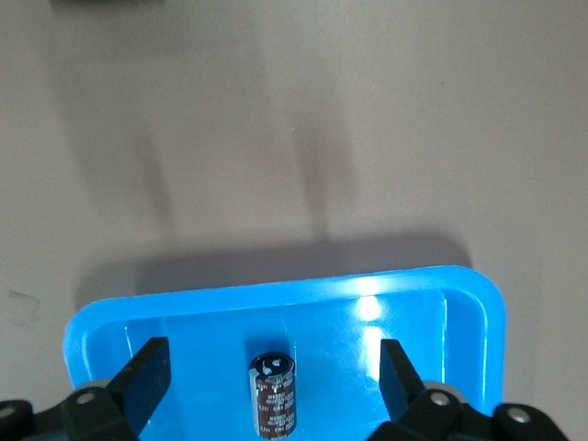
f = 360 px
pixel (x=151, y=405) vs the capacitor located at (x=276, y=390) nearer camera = pixel (x=151, y=405)
